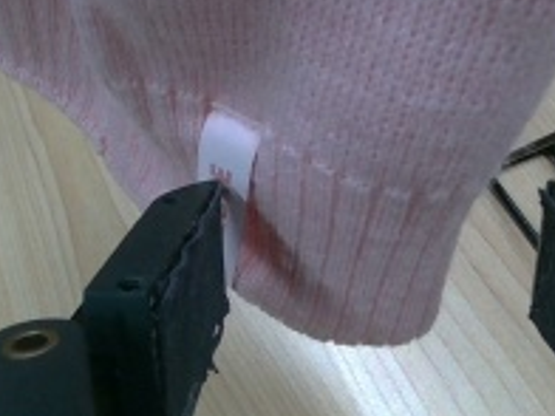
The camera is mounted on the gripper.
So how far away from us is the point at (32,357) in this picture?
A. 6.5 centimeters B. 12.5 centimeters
A.
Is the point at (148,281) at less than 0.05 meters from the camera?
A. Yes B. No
B.
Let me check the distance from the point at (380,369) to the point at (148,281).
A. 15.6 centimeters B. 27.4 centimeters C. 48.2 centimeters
A.
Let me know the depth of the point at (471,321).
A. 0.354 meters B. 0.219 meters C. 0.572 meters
B.
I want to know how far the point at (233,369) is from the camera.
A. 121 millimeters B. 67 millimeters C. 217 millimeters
C.
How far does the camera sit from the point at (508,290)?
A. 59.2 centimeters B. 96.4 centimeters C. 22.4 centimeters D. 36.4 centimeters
C.
